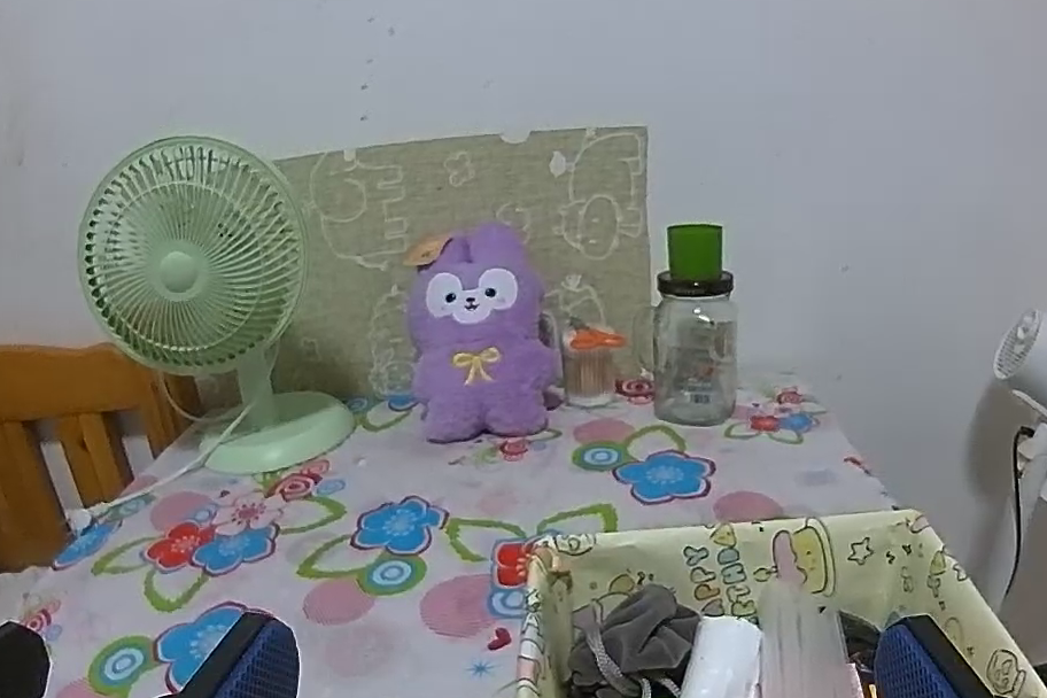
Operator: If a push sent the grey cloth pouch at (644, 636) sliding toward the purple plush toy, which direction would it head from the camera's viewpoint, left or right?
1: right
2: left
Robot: 2
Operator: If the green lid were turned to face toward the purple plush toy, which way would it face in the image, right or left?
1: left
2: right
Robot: 1
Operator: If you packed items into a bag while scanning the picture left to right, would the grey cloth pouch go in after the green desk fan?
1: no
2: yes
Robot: 2
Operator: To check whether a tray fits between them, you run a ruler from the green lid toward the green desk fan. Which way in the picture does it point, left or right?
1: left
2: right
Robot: 1
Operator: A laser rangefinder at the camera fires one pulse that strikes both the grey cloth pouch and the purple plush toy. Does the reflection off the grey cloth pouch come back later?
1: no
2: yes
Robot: 1
